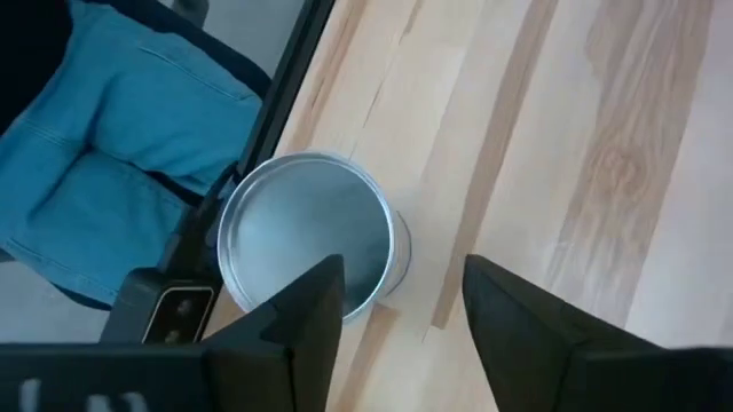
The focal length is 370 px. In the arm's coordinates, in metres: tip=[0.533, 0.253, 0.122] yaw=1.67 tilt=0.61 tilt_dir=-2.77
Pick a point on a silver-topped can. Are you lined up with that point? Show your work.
Silver-topped can: at (307, 245)
Where the gripper would land if it went straight down: (423, 281)
Error right in the picture: about -0.040 m
Error up in the picture: about 0.011 m
Picture right, in the arm's axes = (cos(yaw), sin(yaw)) = (cos(1.67), sin(1.67)) = (-0.099, 0.995)
Picture up, in the arm's axes = (-sin(yaw), cos(yaw)) = (-0.995, -0.099)
Move = error right * picture right + error up * picture up = -0.040 * (-0.099, 0.995) + 0.011 * (-0.995, -0.099) = (-0.007, -0.041) m
New position = tip + move = (0.533, 0.253) + (-0.007, -0.041) = (0.526, 0.212) m
Distance to move = sqrt((-0.007)^2 + (-0.041)^2) = 0.042 m
Lined up (within 0.02 m)? 0.042 >= 0.02, so no
